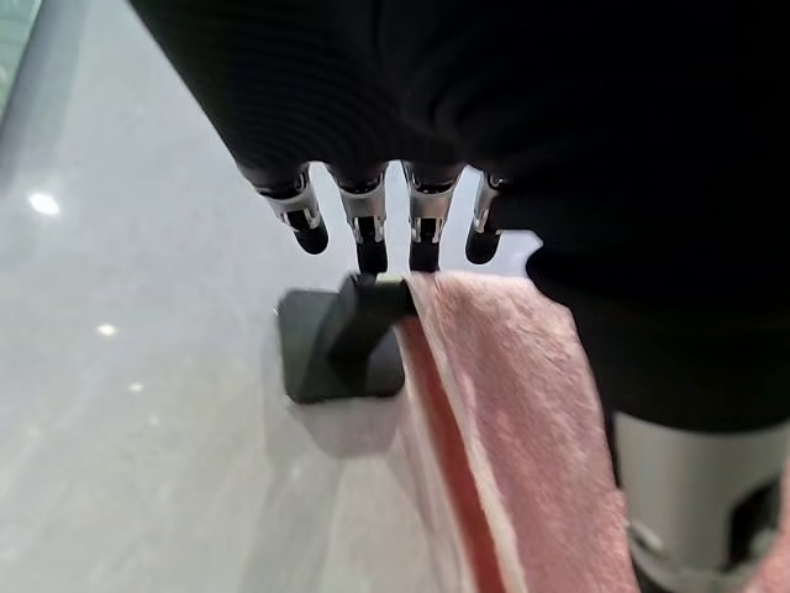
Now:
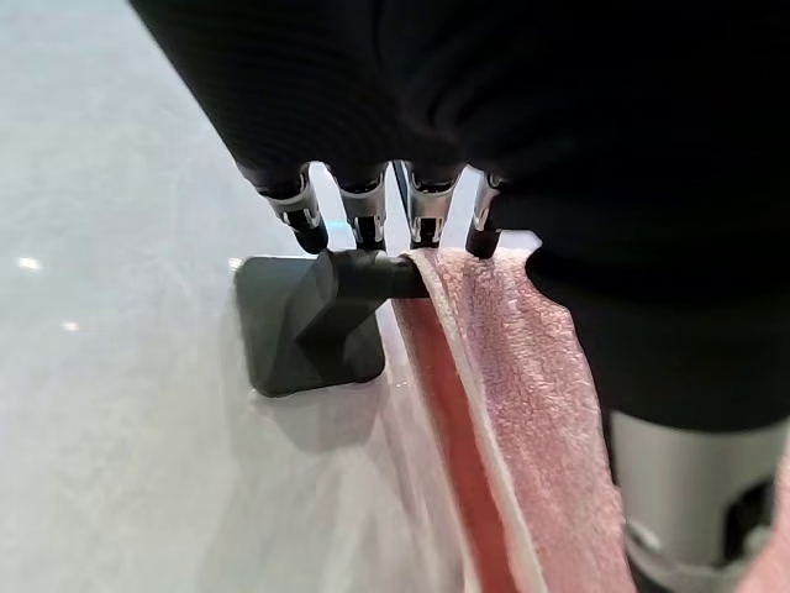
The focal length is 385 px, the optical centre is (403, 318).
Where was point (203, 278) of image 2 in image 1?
[251, 305]
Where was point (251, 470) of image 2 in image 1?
[283, 469]
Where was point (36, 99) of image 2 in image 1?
[134, 170]
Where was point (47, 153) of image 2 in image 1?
[140, 209]
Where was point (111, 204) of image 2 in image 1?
[185, 247]
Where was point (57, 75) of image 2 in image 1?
[150, 153]
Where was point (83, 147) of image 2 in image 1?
[166, 205]
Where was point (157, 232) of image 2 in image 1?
[218, 268]
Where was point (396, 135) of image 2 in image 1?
on the gripper
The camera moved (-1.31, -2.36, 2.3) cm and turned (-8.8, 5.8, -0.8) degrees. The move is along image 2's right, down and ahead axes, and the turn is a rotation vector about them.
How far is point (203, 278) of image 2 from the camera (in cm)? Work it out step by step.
In image 1: (251, 305)
Lens distortion: small
With the camera's turn undone = (251, 305) rotated by (8.8, -5.8, 0.8) degrees = (201, 240)
Shift in y = 240 - 278 = -38 px
Pixels from centre = 240 - 318 = -78 px
Depth = (focal length × move down - pixels from centre × move ahead) / shift = (385 × (-2.36) - (-78) × 2.3) / (-38) = (-908.6 - (-179.4)) / (-38) = -729.2 / (-38) = 19.2 cm
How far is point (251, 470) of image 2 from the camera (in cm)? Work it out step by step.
In image 1: (283, 469)
Lens distortion: small
With the camera's turn undone = (283, 469) rotated by (8.8, -5.8, 0.8) degrees = (244, 406)
Shift in y = 406 - 470 = -64 px
Pixels from centre = 406 - 318 = 88 px
Depth = (focal length × move down - pixels from centre × move ahead) / shift = (385 × (-2.36) - 88 × 2.3) / (-64) = (-908.6 - 202.4) / (-64) = -1111 / (-64) = 17.4 cm
